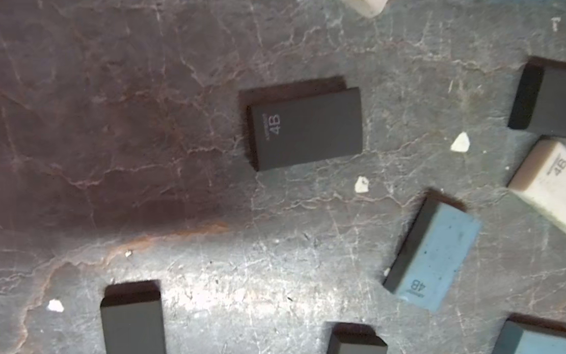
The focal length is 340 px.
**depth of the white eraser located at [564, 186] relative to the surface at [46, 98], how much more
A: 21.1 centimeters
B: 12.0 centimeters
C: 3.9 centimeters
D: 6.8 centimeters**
D: 6.8 centimeters

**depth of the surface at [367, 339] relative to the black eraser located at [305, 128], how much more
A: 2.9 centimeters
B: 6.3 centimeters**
A: 2.9 centimeters

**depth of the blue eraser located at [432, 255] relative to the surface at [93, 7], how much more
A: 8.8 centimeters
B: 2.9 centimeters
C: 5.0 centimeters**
C: 5.0 centimeters

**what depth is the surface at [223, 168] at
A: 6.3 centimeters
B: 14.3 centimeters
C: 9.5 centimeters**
B: 14.3 centimeters

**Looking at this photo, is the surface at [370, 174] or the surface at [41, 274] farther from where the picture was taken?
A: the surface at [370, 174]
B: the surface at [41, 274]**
A: the surface at [370, 174]

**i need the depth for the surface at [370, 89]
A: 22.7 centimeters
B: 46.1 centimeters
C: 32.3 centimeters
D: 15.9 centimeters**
D: 15.9 centimeters

